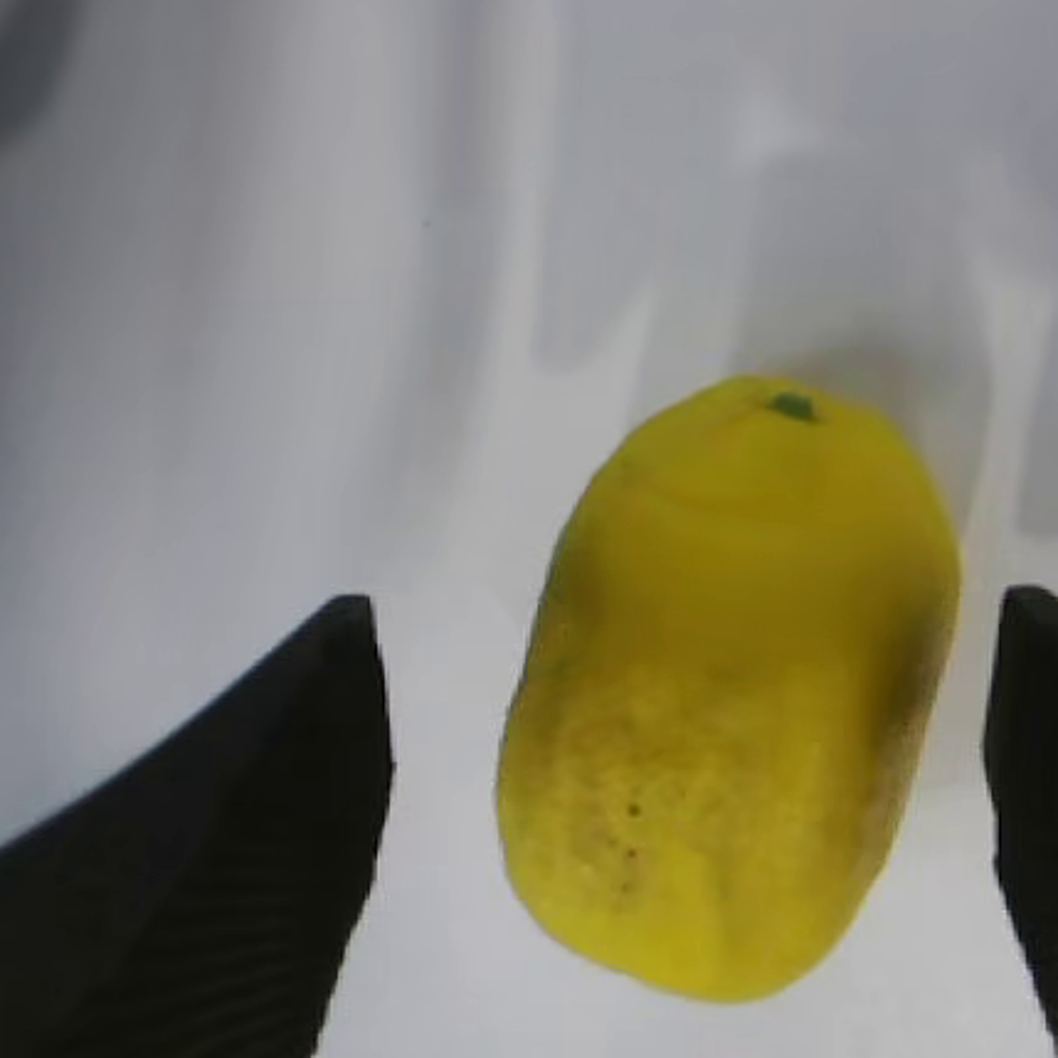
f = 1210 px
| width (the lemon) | 41 millimeters |
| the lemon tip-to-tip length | 63 millimeters |
